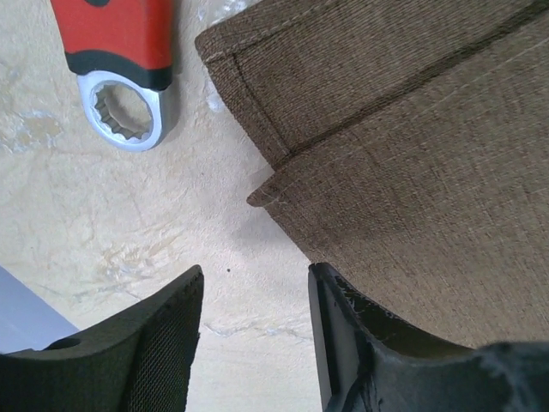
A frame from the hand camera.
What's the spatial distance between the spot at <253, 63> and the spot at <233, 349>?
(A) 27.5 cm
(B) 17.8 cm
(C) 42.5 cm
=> (B)
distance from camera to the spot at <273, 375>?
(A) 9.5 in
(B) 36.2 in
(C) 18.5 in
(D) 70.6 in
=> (A)
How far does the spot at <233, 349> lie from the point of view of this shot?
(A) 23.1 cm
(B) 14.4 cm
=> (A)
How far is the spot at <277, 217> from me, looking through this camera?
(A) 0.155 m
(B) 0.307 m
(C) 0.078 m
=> (A)
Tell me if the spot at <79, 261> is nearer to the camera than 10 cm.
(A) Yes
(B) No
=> (B)
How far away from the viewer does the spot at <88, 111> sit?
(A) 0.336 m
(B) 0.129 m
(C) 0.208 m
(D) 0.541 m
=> (B)
